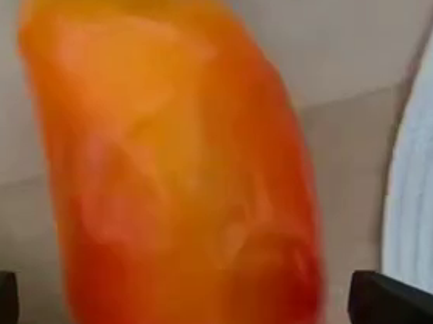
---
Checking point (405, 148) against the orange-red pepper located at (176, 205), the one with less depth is the orange-red pepper located at (176, 205).
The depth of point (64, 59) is 0.097 meters.
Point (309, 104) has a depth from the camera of 0.152 meters.
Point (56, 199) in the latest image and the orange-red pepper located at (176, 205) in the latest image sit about 0.029 meters from each other.
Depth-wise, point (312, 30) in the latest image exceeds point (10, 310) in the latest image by 0.052 meters.
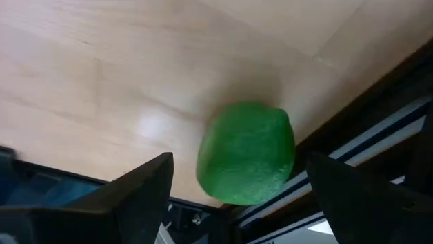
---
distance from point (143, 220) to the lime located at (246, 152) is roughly 0.050 meters
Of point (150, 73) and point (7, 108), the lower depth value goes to point (150, 73).
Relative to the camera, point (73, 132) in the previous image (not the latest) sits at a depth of 0.098 meters.
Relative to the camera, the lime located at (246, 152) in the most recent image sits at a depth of 0.100 meters.
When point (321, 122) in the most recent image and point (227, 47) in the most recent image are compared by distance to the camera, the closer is point (227, 47) in the most recent image.
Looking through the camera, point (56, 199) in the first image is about 0.106 meters away.
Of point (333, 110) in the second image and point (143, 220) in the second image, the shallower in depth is point (143, 220) in the second image.
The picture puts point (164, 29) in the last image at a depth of 0.093 meters.
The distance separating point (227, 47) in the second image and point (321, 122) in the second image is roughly 0.071 meters.
